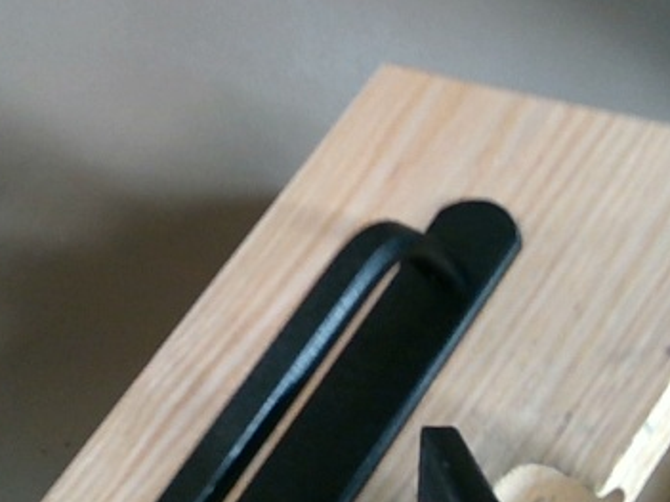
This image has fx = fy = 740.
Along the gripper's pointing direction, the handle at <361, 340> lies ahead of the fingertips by 14 millimeters.
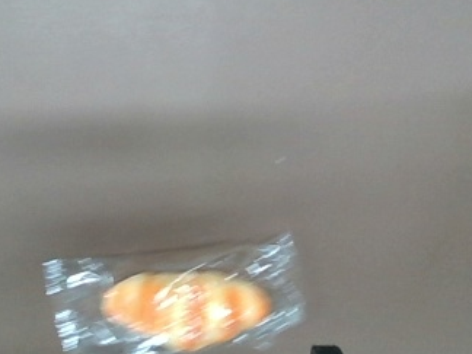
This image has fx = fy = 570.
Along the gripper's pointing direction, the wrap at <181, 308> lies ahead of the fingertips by 281 millimeters.
